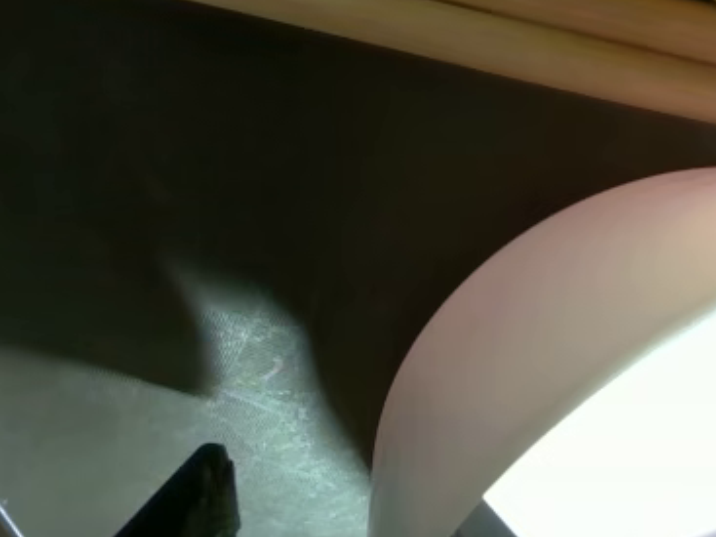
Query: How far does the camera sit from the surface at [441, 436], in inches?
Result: 3.2 in
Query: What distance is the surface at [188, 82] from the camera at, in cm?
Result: 8.7 cm
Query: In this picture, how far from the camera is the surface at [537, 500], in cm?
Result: 11.3 cm
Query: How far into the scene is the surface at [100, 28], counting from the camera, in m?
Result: 0.082 m
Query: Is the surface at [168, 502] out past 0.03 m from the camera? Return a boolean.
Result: true
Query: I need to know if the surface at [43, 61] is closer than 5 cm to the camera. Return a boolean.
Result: false
